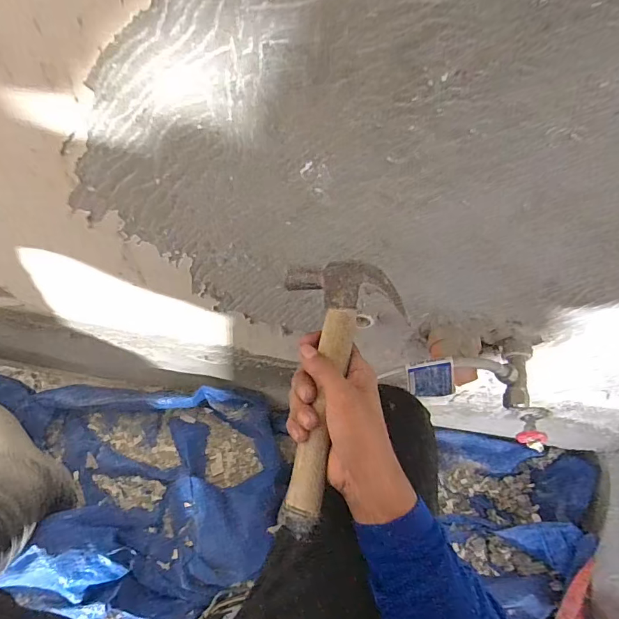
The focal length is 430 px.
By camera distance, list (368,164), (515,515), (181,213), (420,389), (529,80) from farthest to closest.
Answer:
(515,515), (420,389), (181,213), (368,164), (529,80)

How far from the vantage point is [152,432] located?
34.58 inches

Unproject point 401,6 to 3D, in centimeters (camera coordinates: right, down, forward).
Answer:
(5.2, -17.2, 29.6)

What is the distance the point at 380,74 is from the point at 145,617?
845 millimetres

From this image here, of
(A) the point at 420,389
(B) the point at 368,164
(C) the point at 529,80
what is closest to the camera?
(C) the point at 529,80

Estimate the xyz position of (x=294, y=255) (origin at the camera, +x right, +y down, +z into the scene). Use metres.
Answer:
(-0.018, -0.054, 0.500)

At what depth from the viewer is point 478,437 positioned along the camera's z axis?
869 mm

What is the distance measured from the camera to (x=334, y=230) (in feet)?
1.508

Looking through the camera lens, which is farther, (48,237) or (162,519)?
(162,519)

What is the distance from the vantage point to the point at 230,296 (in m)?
0.591

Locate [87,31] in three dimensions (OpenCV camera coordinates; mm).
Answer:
(-154, -184, 326)

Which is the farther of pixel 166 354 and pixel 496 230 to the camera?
pixel 166 354

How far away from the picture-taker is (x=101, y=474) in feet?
2.694

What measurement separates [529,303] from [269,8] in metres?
0.386

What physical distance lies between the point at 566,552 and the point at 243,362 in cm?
70.8

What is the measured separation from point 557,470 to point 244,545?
64.1 cm

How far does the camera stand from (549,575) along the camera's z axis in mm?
778

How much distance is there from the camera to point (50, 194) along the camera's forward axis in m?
0.465

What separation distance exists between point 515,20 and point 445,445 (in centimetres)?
75.6

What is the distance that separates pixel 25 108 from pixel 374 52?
0.285 meters

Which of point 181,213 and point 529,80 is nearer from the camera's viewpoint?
point 529,80

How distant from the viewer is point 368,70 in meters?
0.329

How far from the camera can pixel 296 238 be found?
18.80 inches
